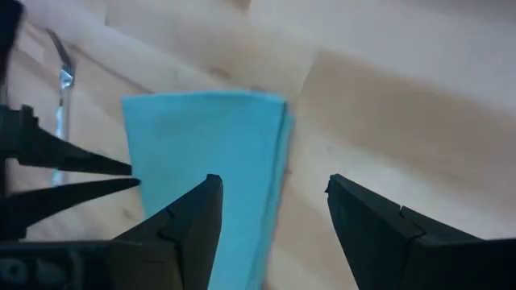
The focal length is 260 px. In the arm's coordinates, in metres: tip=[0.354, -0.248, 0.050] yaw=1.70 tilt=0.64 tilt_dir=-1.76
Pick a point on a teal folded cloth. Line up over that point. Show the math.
Teal folded cloth: at (201, 161)
Going straight down, the gripper lands at: (328, 164)
Error right in the picture ~ -0.092 m
Error up in the picture ~ -0.009 m
Picture right, in the arm's axes = (cos(yaw), sin(yaw)) = (cos(1.70), sin(1.70)) = (-0.129, 0.992)
Picture up, in the arm's axes = (-sin(yaw), cos(yaw)) = (-0.992, -0.129)
Move = error right * picture right + error up * picture up = -0.092 * (-0.129, 0.992) + (-0.009) * (-0.992, -0.129) = (0.021, -0.090) m
Goal = tip + move = (0.354, -0.248) + (0.021, -0.090) = (0.375, -0.338) m
Distance to move = sqrt(0.021**2 + (-0.090)**2) = 0.092 m
Lined up before moving (within 0.02 m)? 0.092 >= 0.02, so no
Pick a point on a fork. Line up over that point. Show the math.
Fork: at (64, 73)
Going straight down, the gripper lands at: (328, 164)
Error right in the picture ~ -0.327 m
Error up in the picture ~ 0.067 m
Picture right, in the arm's axes = (cos(yaw), sin(yaw)) = (cos(1.70), sin(1.70)) = (-0.129, 0.992)
Picture up, in the arm's axes = (-sin(yaw), cos(yaw)) = (-0.992, -0.129)
Move = error right * picture right + error up * picture up = -0.327 * (-0.129, 0.992) + 0.067 * (-0.992, -0.129) = (-0.024, -0.333) m
Goal = tip + move = (0.354, -0.248) + (-0.024, -0.333) = (0.330, -0.581) m
Distance to move = sqrt((-0.024)**2 + (-0.333)**2) = 0.334 m
Lined up before moving (within 0.02 m)? 0.334 >= 0.02, so no
